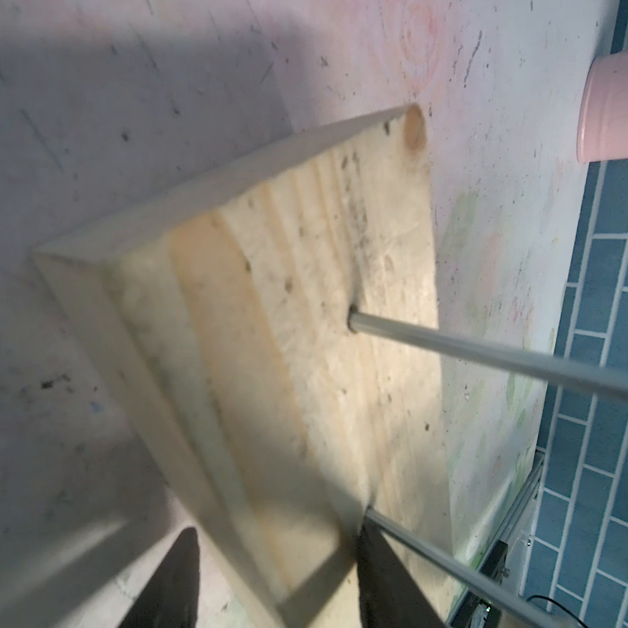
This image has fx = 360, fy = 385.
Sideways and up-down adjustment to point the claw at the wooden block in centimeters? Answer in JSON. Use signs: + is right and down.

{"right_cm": 0.1, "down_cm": -4.4}

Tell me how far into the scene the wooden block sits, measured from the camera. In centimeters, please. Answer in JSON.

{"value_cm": 6.8}

